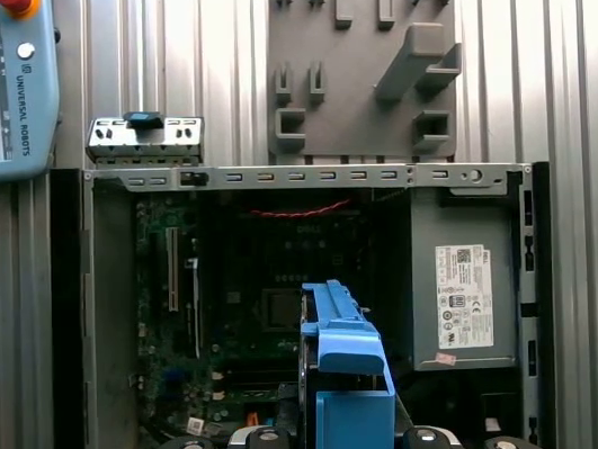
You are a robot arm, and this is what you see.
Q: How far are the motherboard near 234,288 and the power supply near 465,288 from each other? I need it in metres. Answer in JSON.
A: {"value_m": 0.236}
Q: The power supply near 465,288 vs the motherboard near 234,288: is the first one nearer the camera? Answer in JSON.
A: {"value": true}
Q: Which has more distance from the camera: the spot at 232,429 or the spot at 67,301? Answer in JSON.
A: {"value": "spot at 232,429"}
